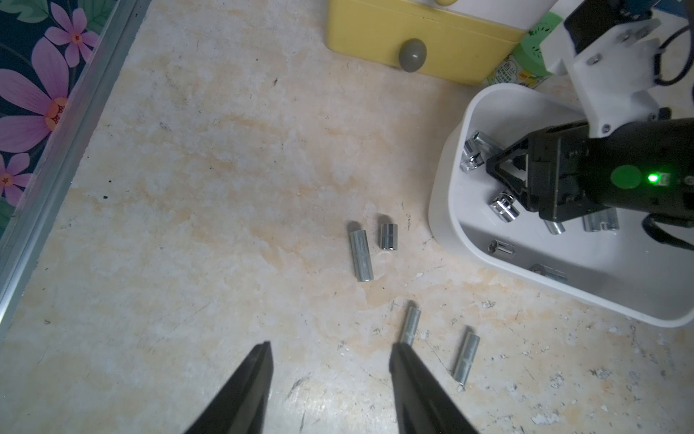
From this vantage point, how far off is pixel column 381, row 278? (in m)
0.254
What's the depth of pixel column 128, row 174 in this frame? (in m)
0.250
What is the depth value of pixel column 187, row 92? (in m)
0.271
the camera and pixel column 354, row 226 more than 0.1m apart? Answer yes or no.
yes
Please report the distance between the lens and pixel column 303, row 199. (in m)
0.260
how far away is pixel column 336, row 38 from the camera in this shot
(in m)
0.272
Estimate how far from the lens pixel column 192, row 149 is. (in m)
0.260
How far from pixel column 187, row 92 is pixel column 381, row 278? (in m)
0.286
